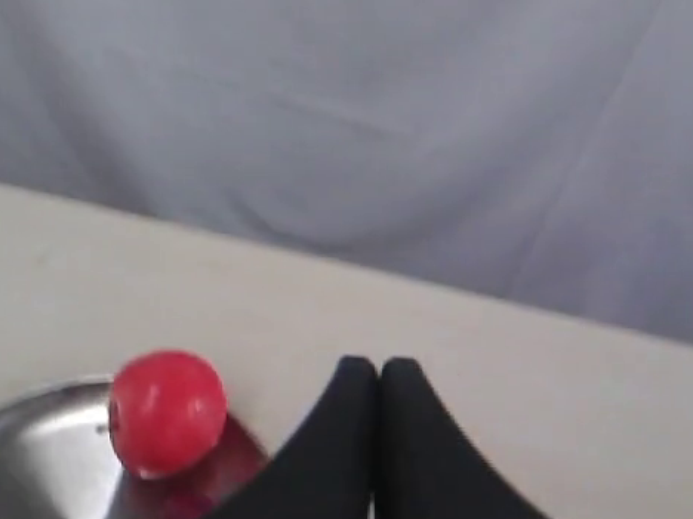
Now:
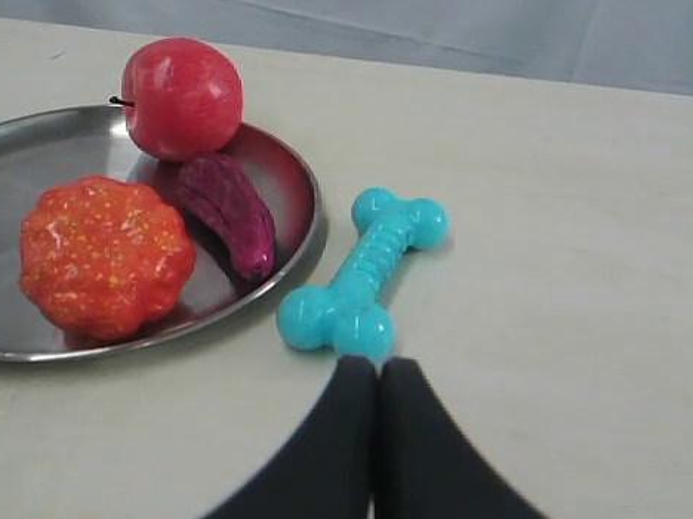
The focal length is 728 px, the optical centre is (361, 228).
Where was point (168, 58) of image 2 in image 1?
[154, 386]
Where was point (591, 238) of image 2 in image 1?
out of view
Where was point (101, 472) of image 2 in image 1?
out of view
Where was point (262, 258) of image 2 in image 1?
out of view
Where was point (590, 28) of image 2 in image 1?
[581, 153]
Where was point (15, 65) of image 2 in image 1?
[3, 279]
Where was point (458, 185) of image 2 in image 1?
hidden
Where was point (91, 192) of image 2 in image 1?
out of view
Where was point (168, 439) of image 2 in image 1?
out of view
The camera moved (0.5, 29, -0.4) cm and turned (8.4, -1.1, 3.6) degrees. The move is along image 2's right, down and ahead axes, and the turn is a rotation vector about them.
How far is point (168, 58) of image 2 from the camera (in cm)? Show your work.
Match in image 1: (154, 386)
Lens distortion: small
Corrected for the turn = (154, 386) rotated by (-8.4, 1.1, -3.6) degrees = (174, 514)
Parallax in y = 514 − 58 = 456 px
Pixels from centre = 514 − 228 = 286 px
Depth = (focal length × move down − pixels from centre × move ahead) / parallax = (728 × 29 − 286 × (-0.4)) / 456 = (21112 − (-114.4)) / 456 = 21226.4 / 456 = 46.5 cm
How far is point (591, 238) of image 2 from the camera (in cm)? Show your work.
Match in image 1: out of view, so can't triangulate
Depth ≈ 46.0 cm
